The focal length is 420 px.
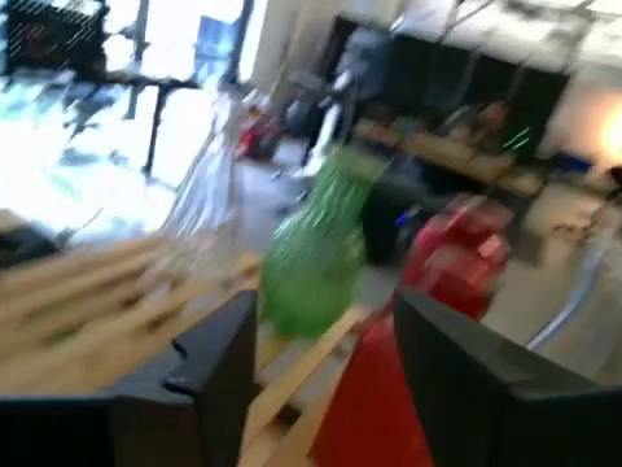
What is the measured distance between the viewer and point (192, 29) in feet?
12.541

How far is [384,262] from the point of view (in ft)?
10.288

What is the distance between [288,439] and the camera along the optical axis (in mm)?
226

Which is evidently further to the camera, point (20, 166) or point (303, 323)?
point (20, 166)

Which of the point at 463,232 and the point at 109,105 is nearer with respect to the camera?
the point at 463,232

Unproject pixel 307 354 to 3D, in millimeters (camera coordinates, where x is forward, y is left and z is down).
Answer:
(294, 3, 85)

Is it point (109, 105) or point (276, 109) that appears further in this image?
point (276, 109)

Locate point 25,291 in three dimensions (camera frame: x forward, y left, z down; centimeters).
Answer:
(26.4, 18.8, 3.8)

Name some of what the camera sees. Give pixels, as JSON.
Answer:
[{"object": "red vase", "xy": [376, 402]}]

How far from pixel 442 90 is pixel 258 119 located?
2.072m

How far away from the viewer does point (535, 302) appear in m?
3.275

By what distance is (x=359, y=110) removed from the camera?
11.663 ft

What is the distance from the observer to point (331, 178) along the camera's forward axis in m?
0.266

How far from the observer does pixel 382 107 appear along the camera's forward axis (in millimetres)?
3489

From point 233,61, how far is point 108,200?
2.364 meters

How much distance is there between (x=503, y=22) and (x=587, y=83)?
87.5 centimetres

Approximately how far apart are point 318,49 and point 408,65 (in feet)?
4.254

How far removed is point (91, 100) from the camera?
3.237 metres
